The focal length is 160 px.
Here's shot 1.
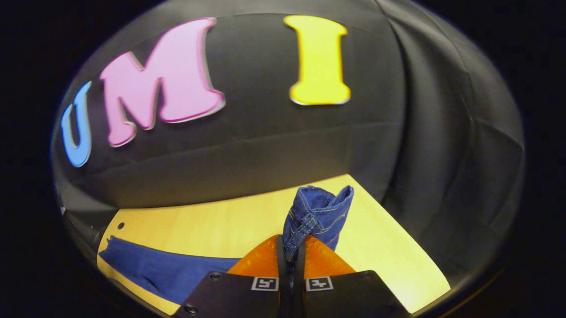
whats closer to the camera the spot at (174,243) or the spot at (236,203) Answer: Weighing the spot at (174,243) against the spot at (236,203) for camera distance, the nearer is the spot at (174,243).
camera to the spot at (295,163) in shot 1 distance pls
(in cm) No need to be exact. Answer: The distance between the lens and the spot at (295,163) in shot 1 is 52 centimeters.
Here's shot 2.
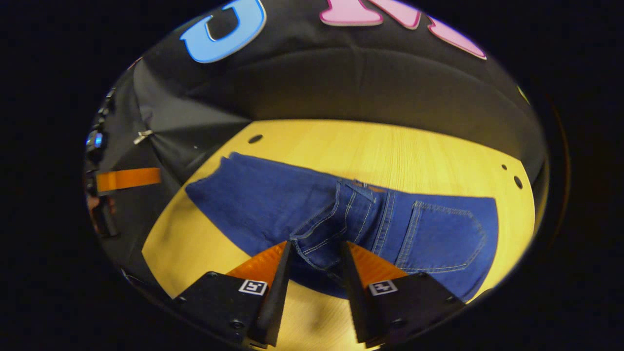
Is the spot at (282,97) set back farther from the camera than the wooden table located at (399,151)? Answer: yes
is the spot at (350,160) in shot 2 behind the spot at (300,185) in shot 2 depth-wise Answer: yes
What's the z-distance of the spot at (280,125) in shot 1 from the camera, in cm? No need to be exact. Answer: The spot at (280,125) in shot 1 lies at roughly 43 centimeters from the camera.
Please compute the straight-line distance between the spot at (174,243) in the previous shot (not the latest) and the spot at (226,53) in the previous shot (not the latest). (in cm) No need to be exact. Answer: The spot at (226,53) in the previous shot (not the latest) lies at a distance from the spot at (174,243) in the previous shot (not the latest) of about 62 centimeters.
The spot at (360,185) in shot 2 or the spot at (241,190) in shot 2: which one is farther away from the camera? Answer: Of the spot at (360,185) in shot 2 and the spot at (241,190) in shot 2, the one farther from the camera is the spot at (241,190) in shot 2.
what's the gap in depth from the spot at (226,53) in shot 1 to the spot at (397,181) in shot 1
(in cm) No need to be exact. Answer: The spot at (397,181) in shot 1 is farther from the camera than the spot at (226,53) in shot 1 by 27 centimeters.
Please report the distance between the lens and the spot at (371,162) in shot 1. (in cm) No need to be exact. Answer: Looking through the camera, the spot at (371,162) in shot 1 is about 59 centimeters away.
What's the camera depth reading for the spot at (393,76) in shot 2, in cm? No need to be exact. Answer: The distance between the camera and the spot at (393,76) in shot 2 comes out to 23 centimeters.
